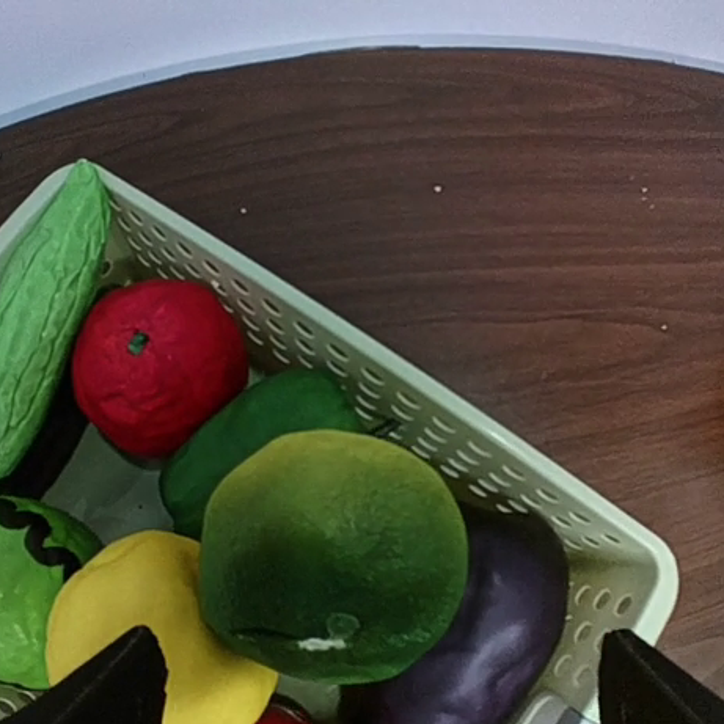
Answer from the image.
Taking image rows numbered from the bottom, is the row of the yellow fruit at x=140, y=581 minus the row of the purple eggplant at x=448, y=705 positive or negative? Positive
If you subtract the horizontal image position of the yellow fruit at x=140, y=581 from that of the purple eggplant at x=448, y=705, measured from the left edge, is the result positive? Yes
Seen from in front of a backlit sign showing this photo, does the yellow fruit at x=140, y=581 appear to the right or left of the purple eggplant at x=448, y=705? Left
